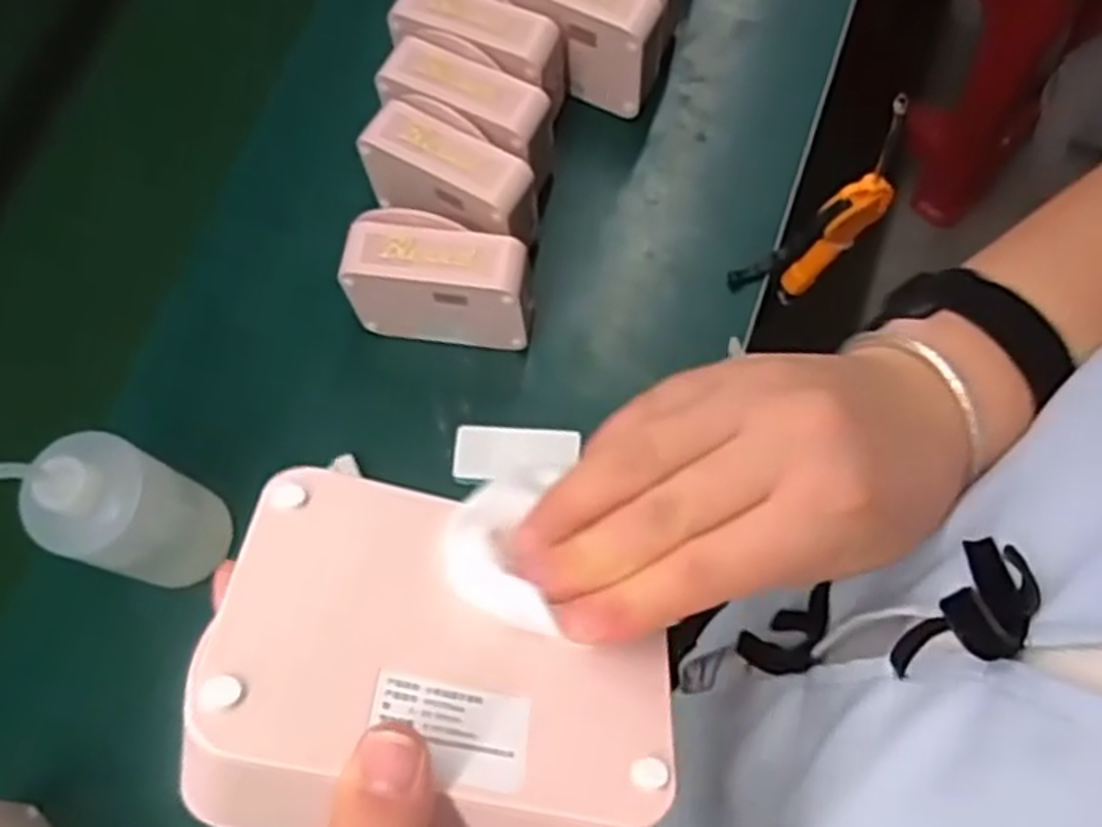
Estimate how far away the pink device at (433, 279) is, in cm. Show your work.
Endpoints: (338, 267), (529, 289)
Physical span ≈ 14.1 cm
Apparent span = √((529 − 338)² + (289 − 267)²) = 192 px
Focal length ≈ 930 px
Depth = focal length × physical span / apparent span = 930 × 14.1 / 192 = 68.3 cm
